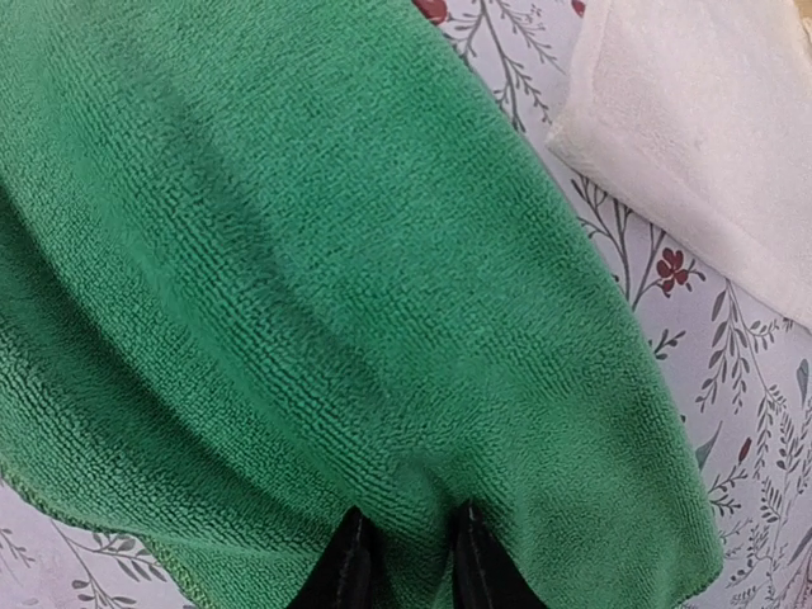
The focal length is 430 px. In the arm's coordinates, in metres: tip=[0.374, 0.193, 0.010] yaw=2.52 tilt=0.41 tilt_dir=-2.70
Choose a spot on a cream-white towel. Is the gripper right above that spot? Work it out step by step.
Cream-white towel: pixel (687, 114)
Where the gripper would land: (413, 522)
Gap right in the image ≈ 0.088 m
Gap up in the image ≈ 0.106 m
Image right, in the arm's axes = (cos(yaw), sin(yaw)) = (cos(2.52), sin(2.52)) = (-0.813, 0.582)
Image up, in the arm's axes = (-sin(yaw), cos(yaw)) = (-0.582, -0.813)
Move = gap right × image right + gap up × image up = 0.088 × (-0.813, 0.582) + 0.106 × (-0.582, -0.813) = (-0.133, -0.035) m
New position = tip + move = (0.374, 0.193) + (-0.133, -0.035) = (0.241, 0.158) m
Length of the move = √((-0.133)² + (-0.035)²) = 0.138 m
Lined up (within 0.02 m)? 0.138 ≥ 0.02, so no
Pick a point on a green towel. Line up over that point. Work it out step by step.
Green towel: pixel (302, 292)
Where the gripper would land: (413, 522)
Gap right in the image ≈ -0.021 m
Gap up in the image ≈ 0.055 m
Image right, in the arm's axes = (cos(yaw), sin(yaw)) = (cos(2.52), sin(2.52)) = (-0.813, 0.582)
Image up, in the arm's axes = (-sin(yaw), cos(yaw)) = (-0.582, -0.813)
Move = gap right × image right + gap up × image up = -0.021 × (-0.813, 0.582) + 0.055 × (-0.582, -0.813) = (-0.015, -0.057) m
New position = tip + move = (0.374, 0.193) + (-0.015, -0.057) = (0.359, 0.136) m
Length of the move = √((-0.015)² + (-0.057)²) = 0.059 m
Lined up already (within 0.02 m)? 0.059 ≥ 0.02, so no
